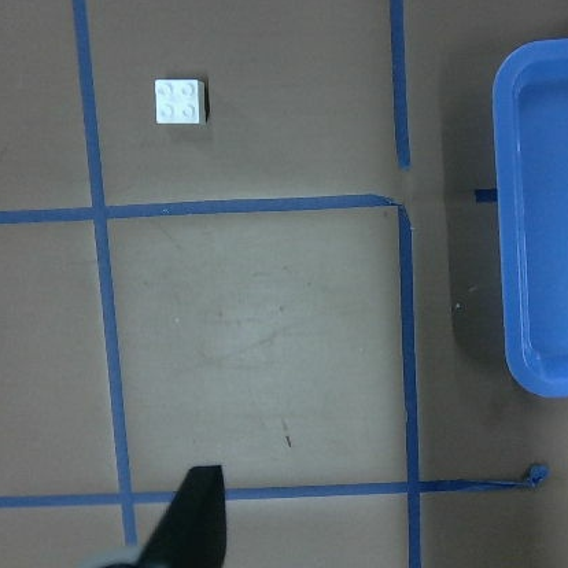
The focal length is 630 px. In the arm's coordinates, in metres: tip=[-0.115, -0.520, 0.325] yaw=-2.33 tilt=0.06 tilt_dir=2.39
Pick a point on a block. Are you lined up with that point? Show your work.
Block: pixel (179, 98)
Going straight down, the gripper lands at: (388, 243)
Gap right in the image ≈ -0.155 m
Gap up in the image ≈ 0.115 m
Image right, in the arm's axes = (cos(yaw), sin(yaw)) = (cos(-2.33), sin(-2.33)) = (-0.688, -0.725)
Image up, in the arm's axes = (-sin(yaw), cos(yaw)) = (0.725, -0.688)
Move = gap right × image right + gap up × image up = -0.155 × (-0.688, -0.725) + 0.115 × (0.725, -0.688) = (0.190, 0.033) m
Target = tip + move = (-0.115, -0.520) + (0.190, 0.033) = (0.075, -0.487) m
Distance to move = √(0.190² + 0.033²) = 0.193 m
Lined up (within 0.02 m)? 0.193 ≥ 0.02, so no
